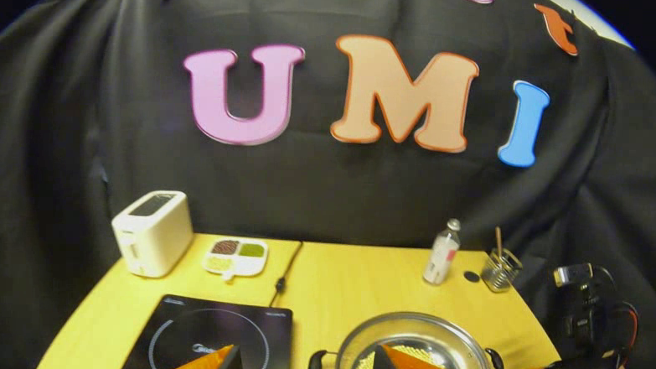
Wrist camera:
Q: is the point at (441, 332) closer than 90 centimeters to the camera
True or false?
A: true
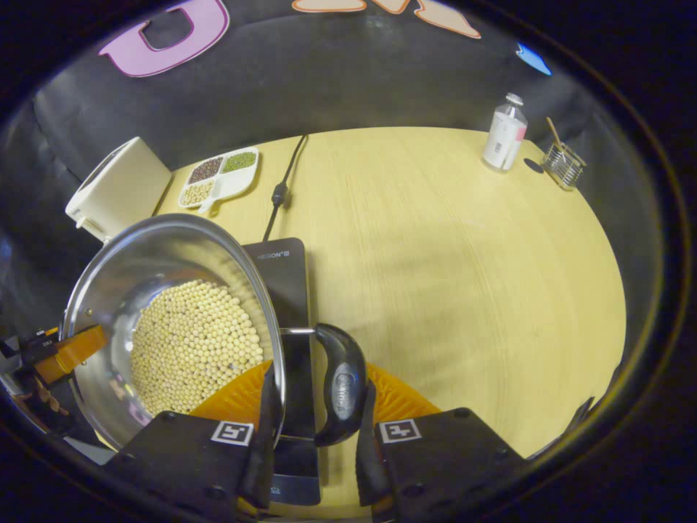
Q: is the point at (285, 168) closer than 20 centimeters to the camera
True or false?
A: false
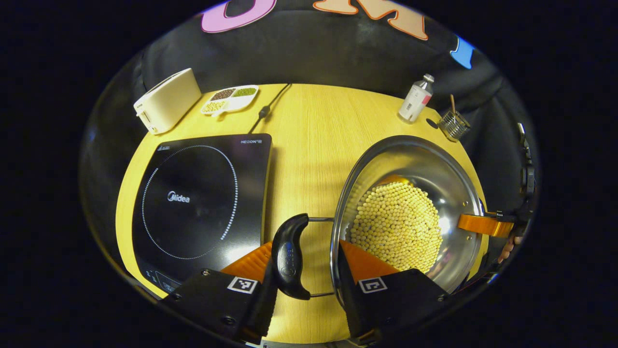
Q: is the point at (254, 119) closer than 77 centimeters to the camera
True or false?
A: true
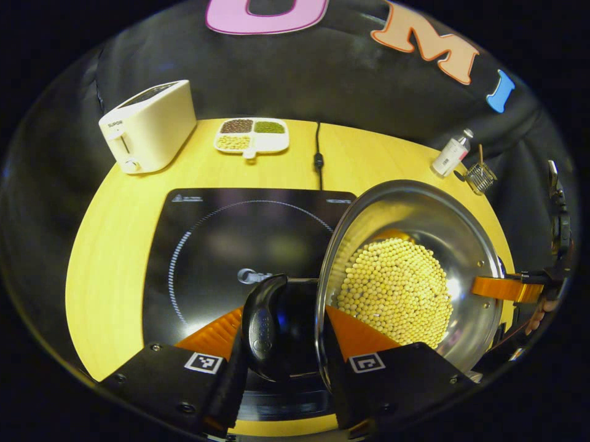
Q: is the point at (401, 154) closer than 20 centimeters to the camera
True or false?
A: false
